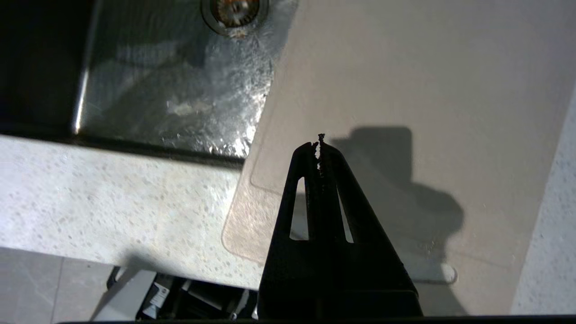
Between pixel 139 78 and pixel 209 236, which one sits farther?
pixel 139 78

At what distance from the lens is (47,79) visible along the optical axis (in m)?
0.40

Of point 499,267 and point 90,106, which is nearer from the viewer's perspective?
point 499,267

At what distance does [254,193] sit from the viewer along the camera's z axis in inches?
9.52

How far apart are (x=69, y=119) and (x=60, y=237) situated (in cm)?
27.4

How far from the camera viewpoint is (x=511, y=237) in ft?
0.78

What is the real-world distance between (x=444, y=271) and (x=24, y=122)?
51.8cm

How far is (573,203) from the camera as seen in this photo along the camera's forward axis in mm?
238

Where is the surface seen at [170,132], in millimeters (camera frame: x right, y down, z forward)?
(-191, -49, 464)

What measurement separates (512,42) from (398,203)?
0.17m

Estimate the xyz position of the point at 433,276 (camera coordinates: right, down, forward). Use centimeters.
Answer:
(11.9, 9.4, 23.6)

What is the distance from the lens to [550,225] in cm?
23.7

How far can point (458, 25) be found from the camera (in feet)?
0.80

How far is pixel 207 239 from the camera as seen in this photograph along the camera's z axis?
24.4 centimetres

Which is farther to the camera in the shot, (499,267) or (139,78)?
(139,78)

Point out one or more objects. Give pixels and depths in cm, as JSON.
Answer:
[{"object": "cream-white plastic cutting board", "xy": [404, 81], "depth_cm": 24.4}]

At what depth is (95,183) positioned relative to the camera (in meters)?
0.25

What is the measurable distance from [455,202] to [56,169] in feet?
1.13
